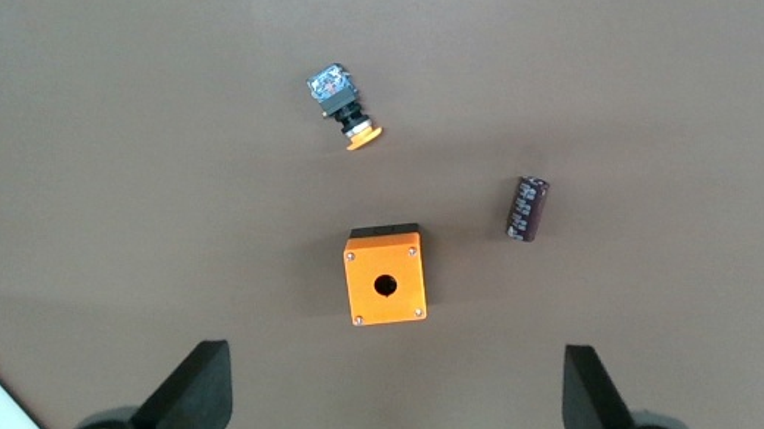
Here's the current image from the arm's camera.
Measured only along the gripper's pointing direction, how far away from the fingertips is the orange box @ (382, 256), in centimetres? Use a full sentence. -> The approach depth from the fingertips to the orange box is about 36.5 cm.
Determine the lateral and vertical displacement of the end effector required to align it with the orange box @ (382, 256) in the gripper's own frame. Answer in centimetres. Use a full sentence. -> To center the orange box @ (382, 256) on the tool axis, the gripper moves 4.0 cm to the left and 8.1 cm down.
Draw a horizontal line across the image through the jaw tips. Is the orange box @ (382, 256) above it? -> Yep.
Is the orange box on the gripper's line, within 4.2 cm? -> Nope
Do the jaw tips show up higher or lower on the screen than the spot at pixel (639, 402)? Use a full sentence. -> In the image, the jaw tips appear higher than the spot at pixel (639, 402).
